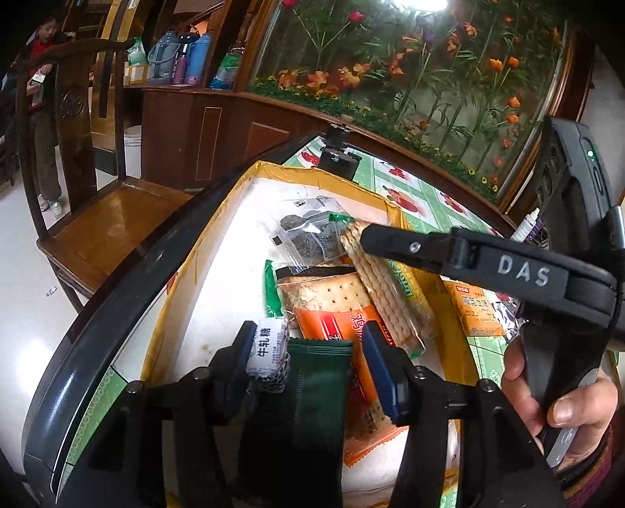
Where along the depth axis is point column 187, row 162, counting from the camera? 123.0 cm.
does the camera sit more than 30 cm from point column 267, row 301 No.
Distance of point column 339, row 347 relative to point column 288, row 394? 3.4 cm.
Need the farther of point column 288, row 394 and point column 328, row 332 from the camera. Point column 328, row 332.
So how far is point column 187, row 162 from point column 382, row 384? 153.6 cm.
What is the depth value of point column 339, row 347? 11.2 cm.
